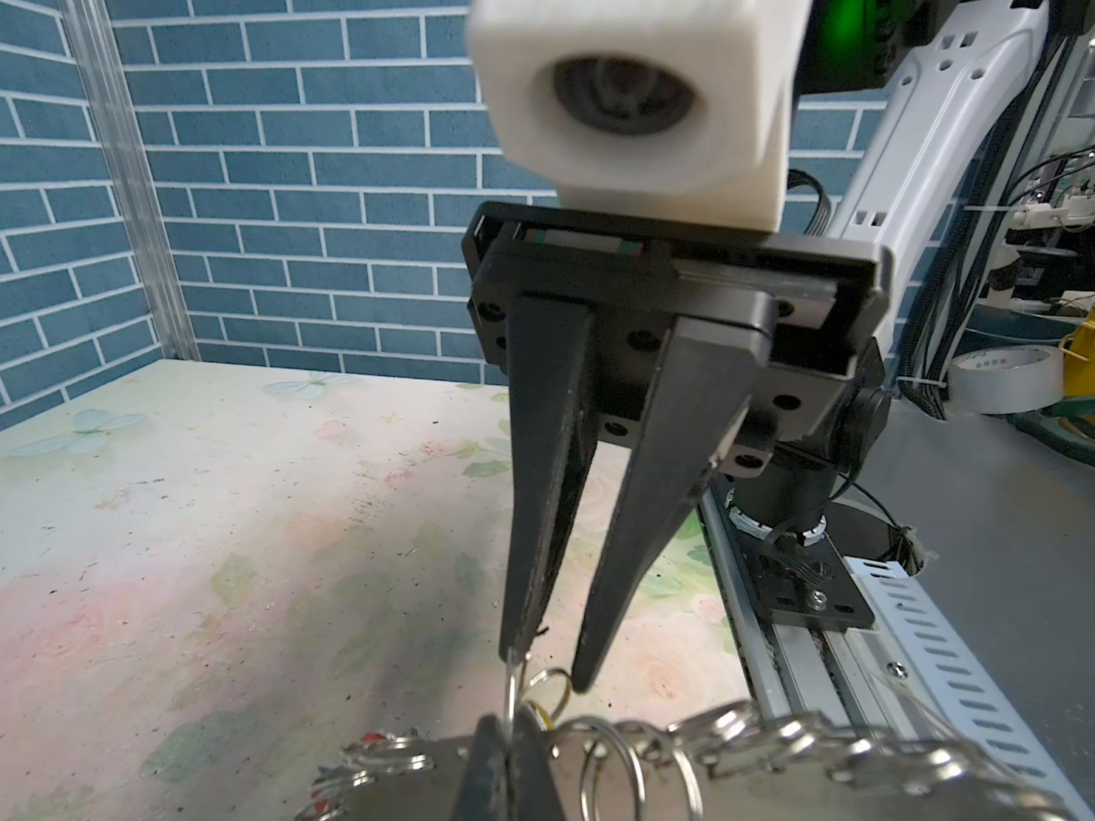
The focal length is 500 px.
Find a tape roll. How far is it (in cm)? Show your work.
Location: (1001, 380)
Opposite edges: (1002, 348), (1009, 413)
Apparent span = √((1009 − 1002)² + (413 − 348)²) = 65 px
True span ≈ 7.3 cm
Distance from the camera = focal length × true span ÷ apparent span = 500 × 7.3 ÷ 65 = 56.2 cm
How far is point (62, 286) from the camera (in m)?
0.604
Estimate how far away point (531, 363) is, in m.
0.107
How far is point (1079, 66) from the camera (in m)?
0.445
